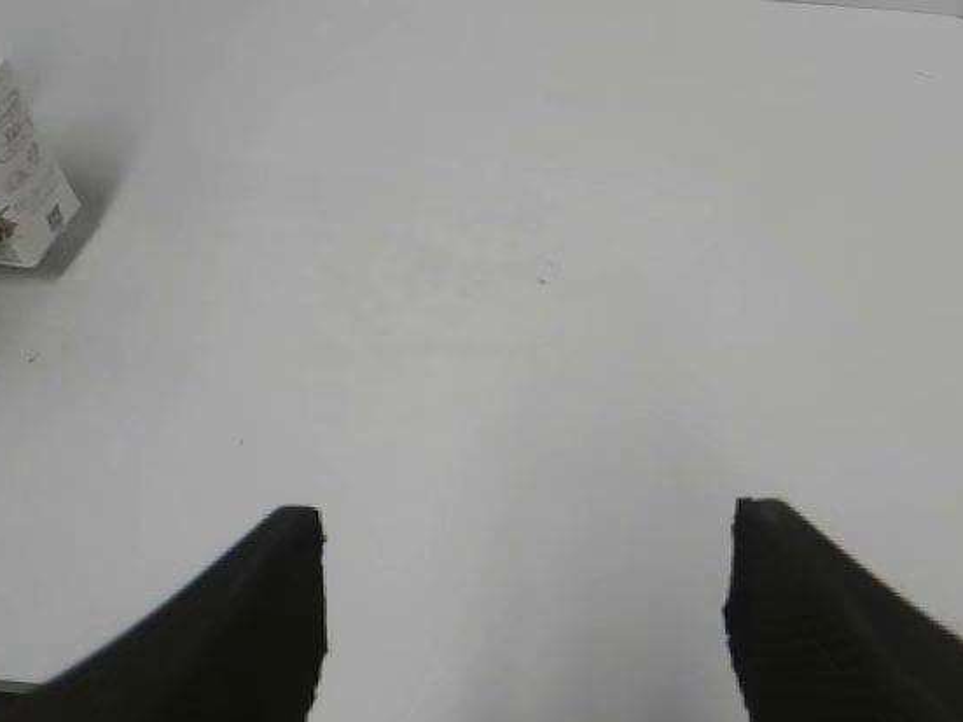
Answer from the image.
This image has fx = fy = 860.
If the gripper were to line up with the bottle near (16, 166), would it shift left or right?
left
How far to go forward till I'm level with the bottle near (16, 166)? (Unit: m) Number only.
0.307
